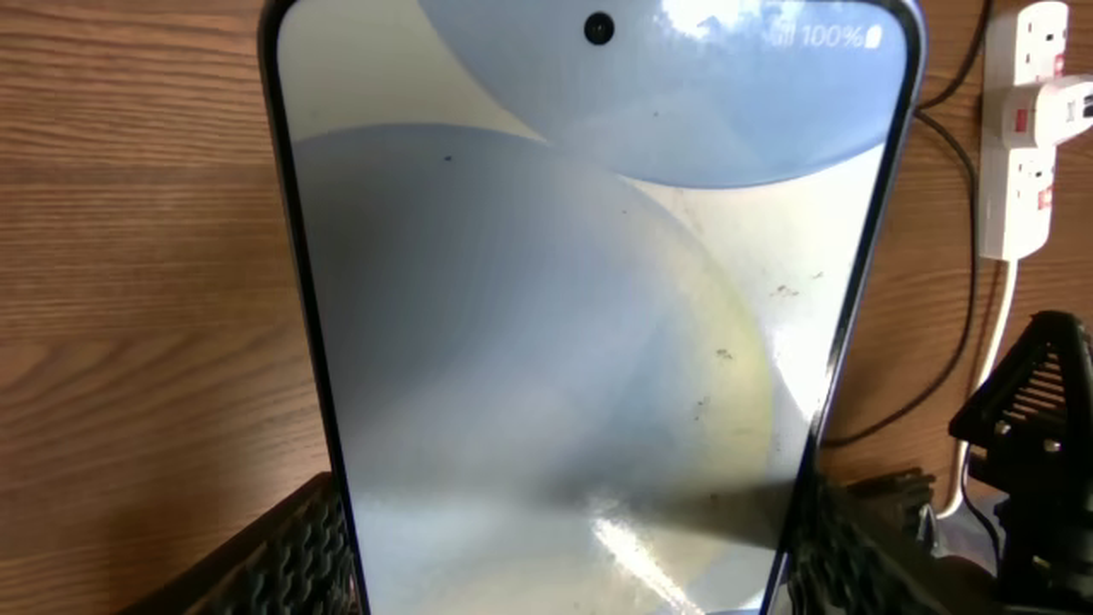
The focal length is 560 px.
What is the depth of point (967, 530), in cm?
60.4
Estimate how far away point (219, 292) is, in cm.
30.9
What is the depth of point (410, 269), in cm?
7.5
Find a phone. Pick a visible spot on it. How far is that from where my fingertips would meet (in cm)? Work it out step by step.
Where the fingertips would meet: pixel (542, 505), depth ≈ 9.5 cm
Phone: pixel (586, 173), depth ≈ 7.0 cm
Forward = object depth - fingertip depth = 7.0 - 9.5 = -2.5 cm
Right of the fingertips ≈ 0.6 cm
Down from the fingertips ≈ -5.1 cm
Total distance = √(forward² + right² + down²) = √((-2.5)² + 0.6² + (-5.1)²) = 5.7 cm
